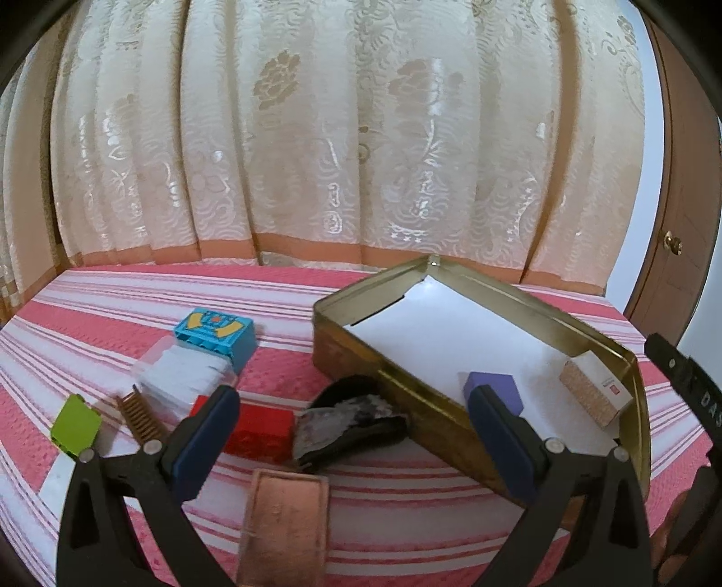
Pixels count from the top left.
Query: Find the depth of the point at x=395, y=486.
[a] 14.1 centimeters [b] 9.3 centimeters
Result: a
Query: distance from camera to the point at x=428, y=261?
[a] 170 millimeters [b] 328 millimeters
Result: b
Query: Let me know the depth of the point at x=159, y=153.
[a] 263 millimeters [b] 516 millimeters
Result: a
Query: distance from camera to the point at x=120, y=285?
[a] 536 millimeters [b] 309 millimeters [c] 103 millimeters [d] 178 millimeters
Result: b
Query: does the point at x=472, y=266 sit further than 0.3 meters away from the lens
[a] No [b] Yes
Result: b
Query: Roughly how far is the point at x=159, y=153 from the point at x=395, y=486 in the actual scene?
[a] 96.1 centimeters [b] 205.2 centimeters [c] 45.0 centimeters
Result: c
